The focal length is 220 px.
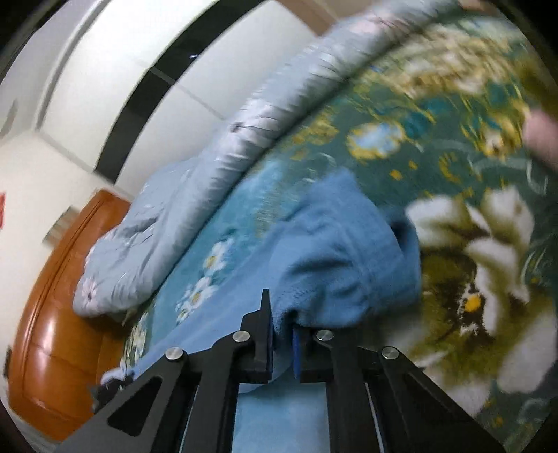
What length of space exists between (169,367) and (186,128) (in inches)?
67.90

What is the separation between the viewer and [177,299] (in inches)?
17.58

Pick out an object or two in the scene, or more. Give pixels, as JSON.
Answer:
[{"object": "teal floral blanket", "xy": [470, 244]}]

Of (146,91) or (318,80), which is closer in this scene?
(318,80)

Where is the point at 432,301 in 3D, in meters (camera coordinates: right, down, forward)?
(0.095, 0.038, 0.103)

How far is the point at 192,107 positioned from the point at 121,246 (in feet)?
3.754

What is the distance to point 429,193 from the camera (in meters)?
0.135

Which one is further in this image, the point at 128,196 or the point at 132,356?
the point at 128,196

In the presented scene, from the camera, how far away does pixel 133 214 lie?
2.942ft

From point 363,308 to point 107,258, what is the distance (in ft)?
3.300

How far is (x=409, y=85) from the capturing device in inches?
7.69

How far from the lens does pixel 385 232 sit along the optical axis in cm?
8.6

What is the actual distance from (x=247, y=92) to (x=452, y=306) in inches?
66.42

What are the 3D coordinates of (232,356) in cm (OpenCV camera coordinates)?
(-1.6, 4.2, 6.8)

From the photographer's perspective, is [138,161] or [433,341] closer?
[433,341]

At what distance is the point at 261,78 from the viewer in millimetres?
1244

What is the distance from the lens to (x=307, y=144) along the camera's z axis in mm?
321

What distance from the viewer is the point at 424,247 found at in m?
0.123
